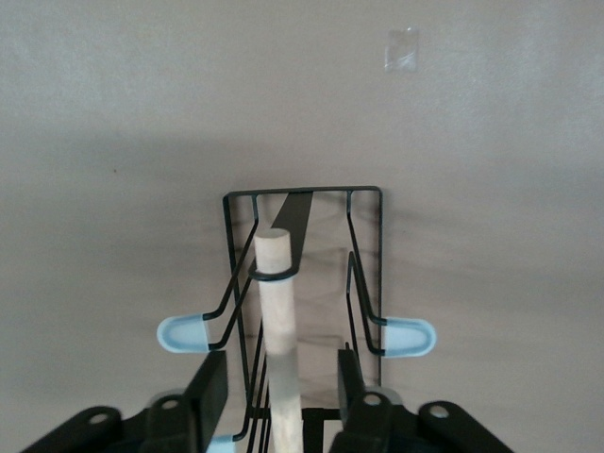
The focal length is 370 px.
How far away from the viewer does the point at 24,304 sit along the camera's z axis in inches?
13.91

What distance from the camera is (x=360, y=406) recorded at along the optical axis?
0.112 meters

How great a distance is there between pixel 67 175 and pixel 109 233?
60 millimetres

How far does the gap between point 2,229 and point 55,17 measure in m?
0.192

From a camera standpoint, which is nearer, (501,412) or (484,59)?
(484,59)

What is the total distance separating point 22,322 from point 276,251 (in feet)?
1.185

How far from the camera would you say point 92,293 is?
345 millimetres

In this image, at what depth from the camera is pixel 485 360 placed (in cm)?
33.9

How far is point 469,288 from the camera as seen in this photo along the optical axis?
319mm

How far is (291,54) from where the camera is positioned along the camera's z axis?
27.4cm

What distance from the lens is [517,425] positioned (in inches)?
14.08

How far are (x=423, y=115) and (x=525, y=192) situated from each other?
104 millimetres

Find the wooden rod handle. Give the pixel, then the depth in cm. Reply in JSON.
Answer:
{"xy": [278, 330], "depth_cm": 14.3}

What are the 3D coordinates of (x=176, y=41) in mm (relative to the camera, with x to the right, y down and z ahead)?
(-98, -144, 277)

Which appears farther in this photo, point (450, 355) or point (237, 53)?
point (450, 355)

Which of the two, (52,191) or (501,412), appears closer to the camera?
(52,191)

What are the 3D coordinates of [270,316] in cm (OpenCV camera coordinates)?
(-1.3, 3.3, 14.2)

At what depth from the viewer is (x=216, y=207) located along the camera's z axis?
0.313 meters
